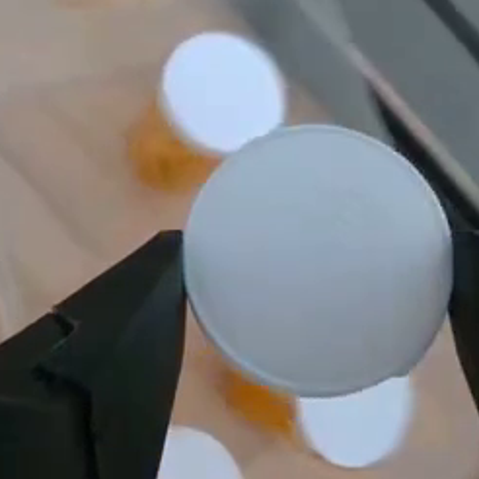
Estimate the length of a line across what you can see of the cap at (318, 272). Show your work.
Real size ≈ 4.4 cm
Opposite edges: (318, 125), (318, 396)
Apparent size = 396 - 125 = 271 px
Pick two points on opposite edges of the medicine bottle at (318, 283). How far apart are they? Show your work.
Real size ≈ 4.4 cm
Opposite edges: (318, 125), (318, 396)
Apparent size = 396 - 125 = 271 px
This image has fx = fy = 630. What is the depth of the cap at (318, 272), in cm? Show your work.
Depth = focal length × real size / apparent size = 630 × 4.4 / 271 = 10.2 cm
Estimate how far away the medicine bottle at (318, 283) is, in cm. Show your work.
Depth = focal length × real size / apparent size = 630 × 4.4 / 271 = 10.2 cm
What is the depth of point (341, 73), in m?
0.24
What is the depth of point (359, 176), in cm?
10.7
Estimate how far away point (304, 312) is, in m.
0.10
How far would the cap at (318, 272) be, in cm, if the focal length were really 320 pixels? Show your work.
Depth = focal length × real size / apparent size = 320 × 4.4 / 271 = 5.2 cm
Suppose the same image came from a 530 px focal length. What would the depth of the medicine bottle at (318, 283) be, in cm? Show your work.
Depth = focal length × real size / apparent size = 530 × 4.4 / 271 = 8.6 cm
